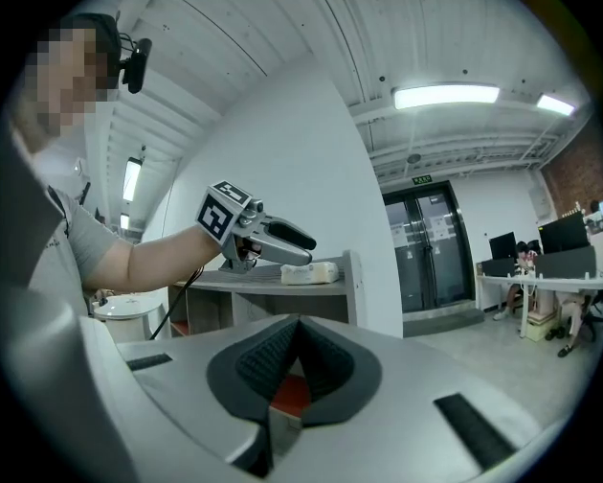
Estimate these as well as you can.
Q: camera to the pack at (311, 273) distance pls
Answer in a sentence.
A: The range from the camera to the pack at (311, 273) is 268 mm.
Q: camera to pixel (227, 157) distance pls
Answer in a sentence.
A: The range from the camera to pixel (227, 157) is 720 mm.
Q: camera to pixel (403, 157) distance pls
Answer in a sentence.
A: The range from the camera to pixel (403, 157) is 1640 mm.
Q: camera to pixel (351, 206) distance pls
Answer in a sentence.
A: The range from the camera to pixel (351, 206) is 358 mm.
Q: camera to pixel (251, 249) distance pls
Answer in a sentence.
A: The range from the camera to pixel (251, 249) is 236 mm.
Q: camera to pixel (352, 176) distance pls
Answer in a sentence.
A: The range from the camera to pixel (352, 176) is 366 mm.
